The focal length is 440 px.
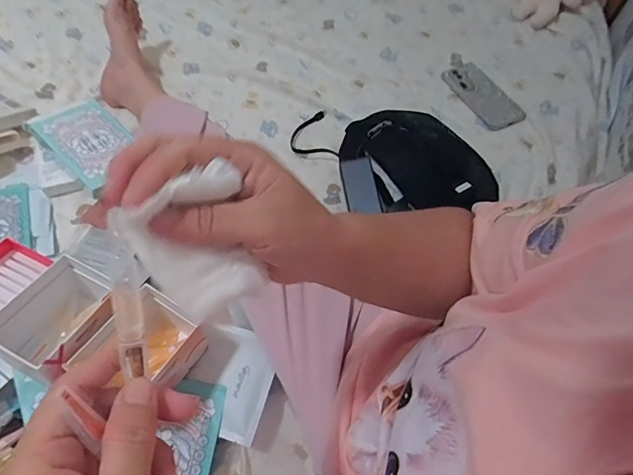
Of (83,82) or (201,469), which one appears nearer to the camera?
(201,469)

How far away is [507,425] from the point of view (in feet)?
0.74

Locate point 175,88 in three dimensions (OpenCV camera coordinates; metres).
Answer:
(-0.271, -0.287, 0.847)

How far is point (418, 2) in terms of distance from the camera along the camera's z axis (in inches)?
39.83

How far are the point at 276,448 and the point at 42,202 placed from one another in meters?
0.51

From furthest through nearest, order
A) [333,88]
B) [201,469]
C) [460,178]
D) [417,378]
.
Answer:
[333,88] → [460,178] → [201,469] → [417,378]

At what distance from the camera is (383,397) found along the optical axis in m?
0.35

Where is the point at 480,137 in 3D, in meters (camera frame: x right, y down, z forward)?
(0.296, -0.181, 0.794)

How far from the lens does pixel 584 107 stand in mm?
855

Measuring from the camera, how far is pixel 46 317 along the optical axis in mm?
521

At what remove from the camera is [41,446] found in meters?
0.16

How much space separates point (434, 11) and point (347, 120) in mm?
427

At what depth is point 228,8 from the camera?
98.5cm

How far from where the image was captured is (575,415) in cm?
20.3

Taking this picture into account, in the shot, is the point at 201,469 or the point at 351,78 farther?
the point at 351,78

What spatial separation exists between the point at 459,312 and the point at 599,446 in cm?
13.5

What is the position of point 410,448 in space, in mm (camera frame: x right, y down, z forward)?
(60, 134, 279)

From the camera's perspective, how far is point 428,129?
72.7cm

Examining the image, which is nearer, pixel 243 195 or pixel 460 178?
pixel 243 195

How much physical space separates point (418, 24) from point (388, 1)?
0.09 m

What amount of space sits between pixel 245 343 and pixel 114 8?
0.65 meters

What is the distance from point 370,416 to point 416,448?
0.09 metres

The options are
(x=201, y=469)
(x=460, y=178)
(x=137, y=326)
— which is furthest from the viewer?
(x=460, y=178)
